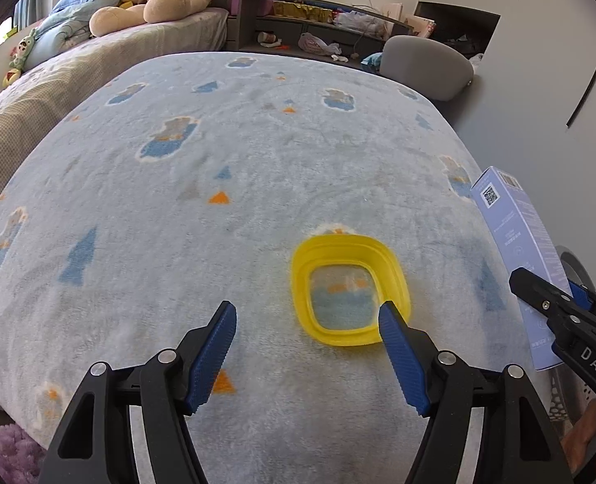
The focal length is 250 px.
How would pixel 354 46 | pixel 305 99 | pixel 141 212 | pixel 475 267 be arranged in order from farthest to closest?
1. pixel 354 46
2. pixel 305 99
3. pixel 475 267
4. pixel 141 212

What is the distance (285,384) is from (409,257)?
130 mm

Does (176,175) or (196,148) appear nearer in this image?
(176,175)

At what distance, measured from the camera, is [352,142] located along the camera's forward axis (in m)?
0.264

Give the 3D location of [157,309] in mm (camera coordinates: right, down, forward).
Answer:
(-85, 40, 132)

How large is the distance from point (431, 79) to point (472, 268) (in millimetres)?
837

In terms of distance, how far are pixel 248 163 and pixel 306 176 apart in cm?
5.4

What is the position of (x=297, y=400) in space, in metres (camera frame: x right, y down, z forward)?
(-0.001, 0.084, 0.117)

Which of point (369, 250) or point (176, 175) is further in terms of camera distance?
point (176, 175)

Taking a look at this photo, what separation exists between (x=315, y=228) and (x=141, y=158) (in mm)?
182

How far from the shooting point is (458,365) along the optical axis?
0.213 ft

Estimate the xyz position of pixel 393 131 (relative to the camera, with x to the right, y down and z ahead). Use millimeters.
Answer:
(127, -151, 304)

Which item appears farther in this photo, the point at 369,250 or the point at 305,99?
the point at 305,99

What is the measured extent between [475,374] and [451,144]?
380 millimetres

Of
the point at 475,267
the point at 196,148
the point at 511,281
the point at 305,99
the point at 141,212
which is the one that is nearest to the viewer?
the point at 511,281

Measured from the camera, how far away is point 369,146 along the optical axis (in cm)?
26.6

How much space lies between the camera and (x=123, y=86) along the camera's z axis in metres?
0.312

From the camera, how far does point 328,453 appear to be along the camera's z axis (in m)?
0.099

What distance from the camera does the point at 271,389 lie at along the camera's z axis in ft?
0.389

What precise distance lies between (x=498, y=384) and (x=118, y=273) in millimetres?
210

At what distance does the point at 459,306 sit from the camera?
0.164 m

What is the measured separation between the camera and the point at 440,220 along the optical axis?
216 mm

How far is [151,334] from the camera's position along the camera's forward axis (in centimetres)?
12.3
